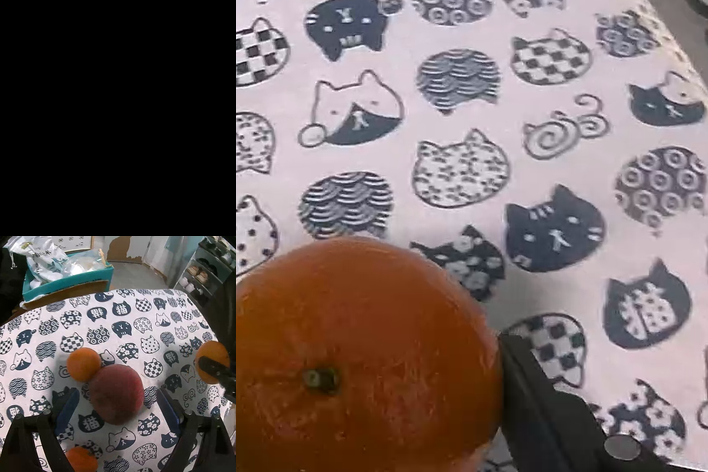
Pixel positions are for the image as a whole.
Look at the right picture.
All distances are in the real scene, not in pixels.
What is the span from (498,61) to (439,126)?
0.156ft

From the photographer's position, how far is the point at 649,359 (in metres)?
0.193

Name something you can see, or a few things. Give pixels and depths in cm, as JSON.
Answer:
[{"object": "large orange", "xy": [348, 385], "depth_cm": 8.3}, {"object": "table", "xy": [536, 109], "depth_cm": 23.3}]

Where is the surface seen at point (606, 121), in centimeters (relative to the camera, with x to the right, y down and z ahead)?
(6.2, -5.0, 22.5)

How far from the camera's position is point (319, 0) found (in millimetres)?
227

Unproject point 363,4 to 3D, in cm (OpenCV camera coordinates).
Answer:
(-4.9, -11.4, 23.2)

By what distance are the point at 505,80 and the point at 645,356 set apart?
140mm

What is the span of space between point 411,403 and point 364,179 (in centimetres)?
14.7

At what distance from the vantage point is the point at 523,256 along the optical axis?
0.678 feet

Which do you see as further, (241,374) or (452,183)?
(452,183)

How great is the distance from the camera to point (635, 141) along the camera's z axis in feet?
0.716

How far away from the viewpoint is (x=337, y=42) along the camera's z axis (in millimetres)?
228

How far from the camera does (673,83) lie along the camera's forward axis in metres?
0.229

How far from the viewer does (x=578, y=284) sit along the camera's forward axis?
0.663 ft

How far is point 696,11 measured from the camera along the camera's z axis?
862 millimetres

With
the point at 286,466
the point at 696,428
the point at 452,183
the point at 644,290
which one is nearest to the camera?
the point at 286,466

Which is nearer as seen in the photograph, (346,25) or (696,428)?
(696,428)

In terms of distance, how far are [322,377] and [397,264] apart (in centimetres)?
2.9
